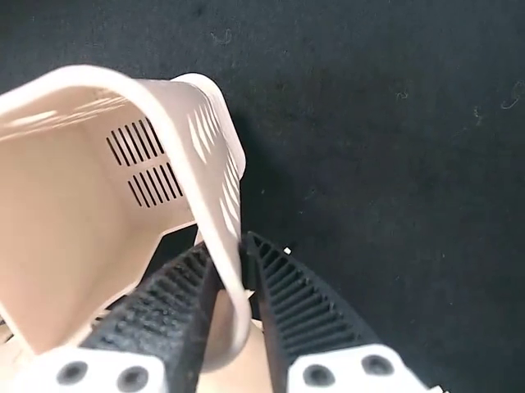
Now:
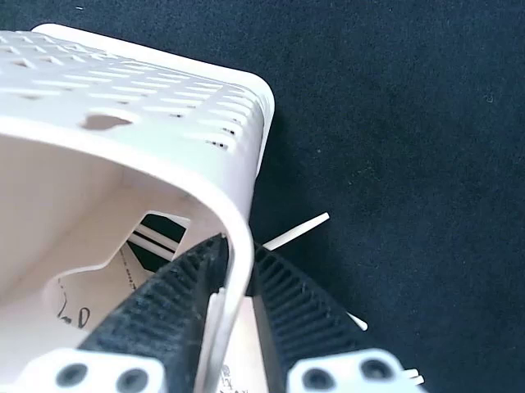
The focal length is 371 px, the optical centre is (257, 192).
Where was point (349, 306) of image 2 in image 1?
hidden
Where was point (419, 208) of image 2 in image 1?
[380, 214]
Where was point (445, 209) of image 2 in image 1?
[405, 208]
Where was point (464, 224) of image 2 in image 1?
[430, 218]
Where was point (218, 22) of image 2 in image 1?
hidden
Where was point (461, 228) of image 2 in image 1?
[428, 222]
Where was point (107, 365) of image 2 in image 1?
on the gripper
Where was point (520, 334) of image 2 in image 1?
out of view
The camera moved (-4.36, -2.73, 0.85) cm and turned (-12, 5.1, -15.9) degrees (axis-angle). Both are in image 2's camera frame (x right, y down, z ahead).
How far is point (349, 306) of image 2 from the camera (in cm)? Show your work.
In image 1: hidden, so can't triangulate
Depth by eye ≈ 24.0 cm
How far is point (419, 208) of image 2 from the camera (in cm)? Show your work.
In image 1: (380, 214)
Lens distortion: small
With the camera's turn undone = (380, 214) rotated by (12, -5.1, 15.9) degrees = (345, 165)
Disparity in x = 345 - 419 = -74 px
Pixels from centre = 345 - 257 = 88 px
Depth = (focal length × move right - pixels from centre × move ahead) / disparity = (371 × (-4.36) - 88 × 0.85) / (-74) = (-1617.56 - 74.8) / (-74) = -1692.36 / (-74) = 22.9 cm
